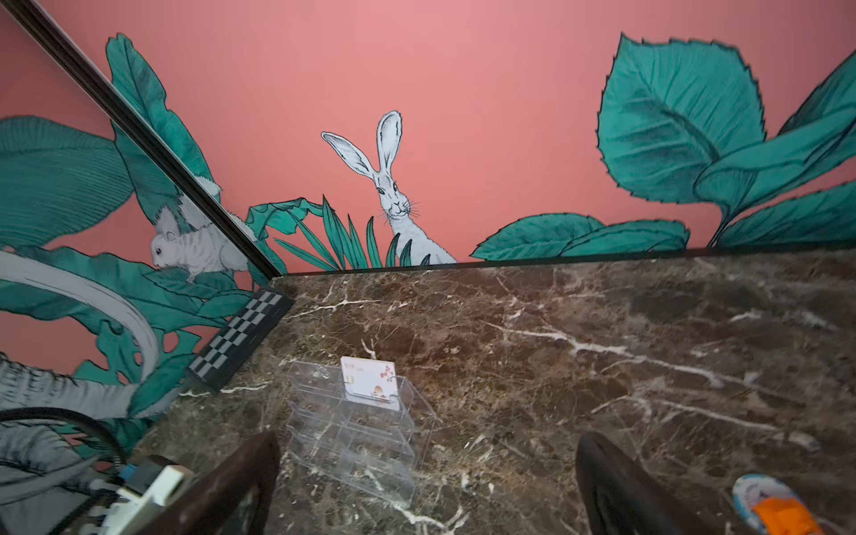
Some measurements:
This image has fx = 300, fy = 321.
The gripper's remaining advance to be level with the card at <370, 376> is twenty-two centimetres.
In the left-right direction, the card at <370, 376> is displaced from the claw by seven centimetres to the left.
